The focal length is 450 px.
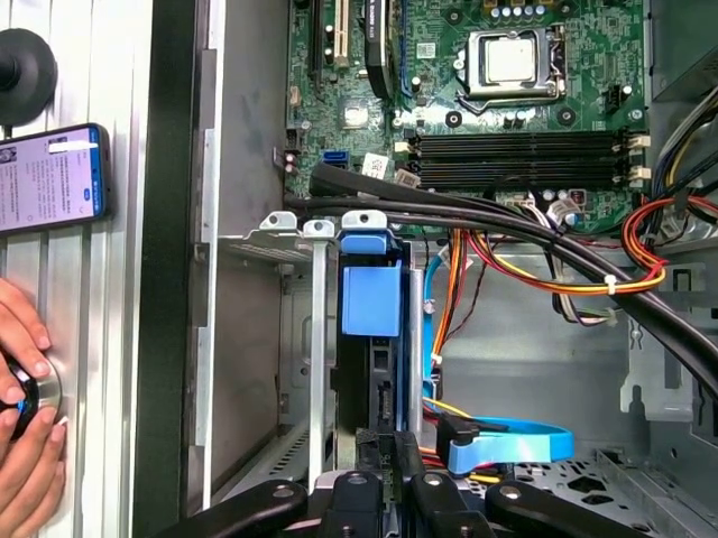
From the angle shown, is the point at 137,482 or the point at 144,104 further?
the point at 144,104

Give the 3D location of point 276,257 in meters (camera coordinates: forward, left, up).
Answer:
(0.274, 0.051, 0.011)

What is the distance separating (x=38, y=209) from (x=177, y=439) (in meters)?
0.298

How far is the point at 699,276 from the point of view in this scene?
236 mm

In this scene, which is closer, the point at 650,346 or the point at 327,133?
the point at 650,346

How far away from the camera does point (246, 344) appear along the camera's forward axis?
10.20 inches

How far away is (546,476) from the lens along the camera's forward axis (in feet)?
0.867

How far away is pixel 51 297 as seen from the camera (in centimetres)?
36.4

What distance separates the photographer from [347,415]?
17.0 cm

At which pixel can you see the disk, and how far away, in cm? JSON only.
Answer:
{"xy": [369, 304], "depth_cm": 16.8}

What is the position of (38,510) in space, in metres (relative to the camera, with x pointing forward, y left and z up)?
(0.337, 0.246, -0.181)

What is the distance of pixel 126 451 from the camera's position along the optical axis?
1.145ft

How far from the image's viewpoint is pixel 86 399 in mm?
356

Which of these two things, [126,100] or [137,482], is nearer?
[137,482]

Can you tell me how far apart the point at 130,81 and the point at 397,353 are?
337 millimetres

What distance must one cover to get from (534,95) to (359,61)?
124 millimetres

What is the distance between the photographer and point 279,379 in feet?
1.055

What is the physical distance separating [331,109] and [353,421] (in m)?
0.231
